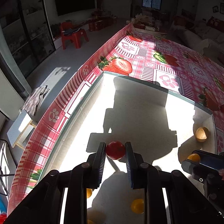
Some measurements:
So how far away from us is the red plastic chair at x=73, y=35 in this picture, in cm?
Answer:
About 134.2cm.
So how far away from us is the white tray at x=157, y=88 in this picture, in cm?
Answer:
About 14.7cm.
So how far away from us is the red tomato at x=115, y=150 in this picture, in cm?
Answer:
About 10.8cm.
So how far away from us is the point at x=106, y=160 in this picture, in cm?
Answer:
About 12.0cm.
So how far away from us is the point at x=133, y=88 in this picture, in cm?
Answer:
About 16.2cm.
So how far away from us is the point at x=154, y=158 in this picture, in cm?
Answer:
About 12.0cm.
